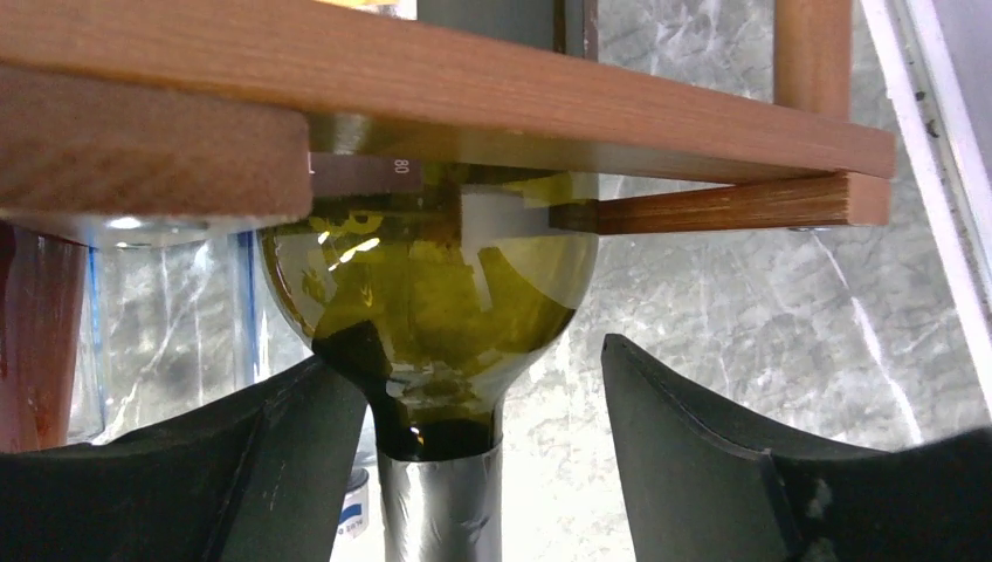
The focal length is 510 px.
How far is the wine rack near [170, 96] from where the picture was taken?
[A] 35 mm
[B] 21 mm
A
distance left right from fingers to the wine rack near [170, 96] (millimeters)?
18 mm to the left
